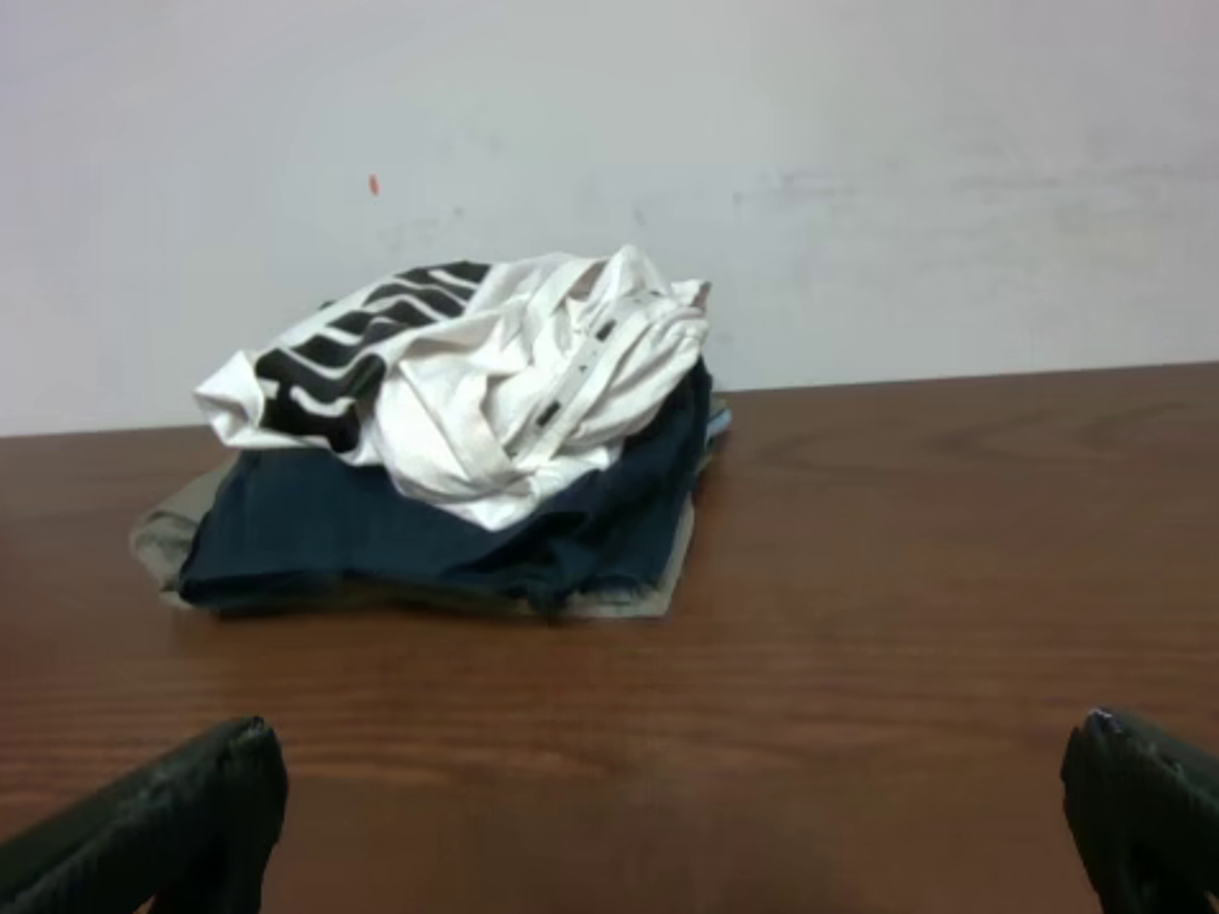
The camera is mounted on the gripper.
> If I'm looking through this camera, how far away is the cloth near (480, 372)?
38.8 cm.
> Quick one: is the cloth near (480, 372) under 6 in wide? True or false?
False.
